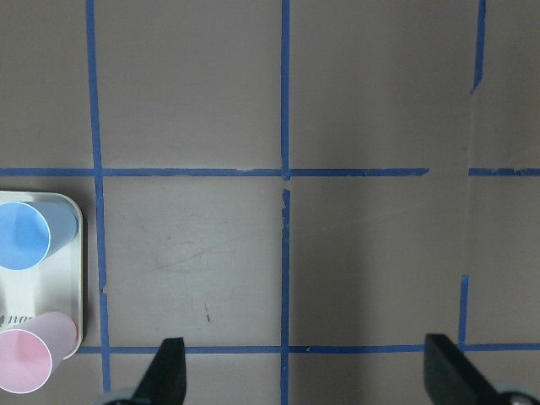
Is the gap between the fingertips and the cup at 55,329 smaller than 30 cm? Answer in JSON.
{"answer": false}
